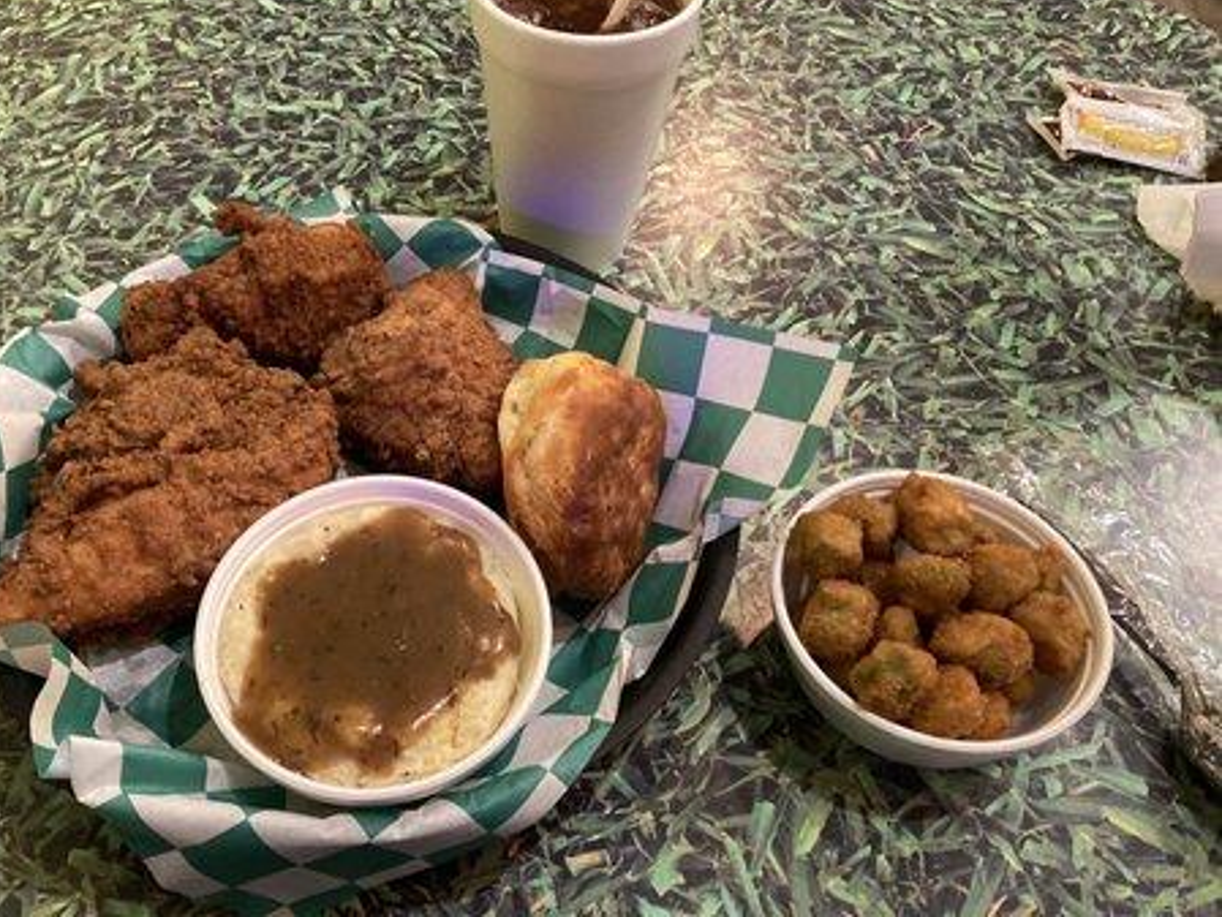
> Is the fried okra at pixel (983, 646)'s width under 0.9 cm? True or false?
False.
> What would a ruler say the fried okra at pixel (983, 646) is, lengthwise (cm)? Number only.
3.2
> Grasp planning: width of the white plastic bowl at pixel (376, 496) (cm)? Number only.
11.2
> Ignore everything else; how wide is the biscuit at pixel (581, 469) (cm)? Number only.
5.3
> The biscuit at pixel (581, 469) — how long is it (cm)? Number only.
8.3
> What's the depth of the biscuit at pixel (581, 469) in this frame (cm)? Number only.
59.6
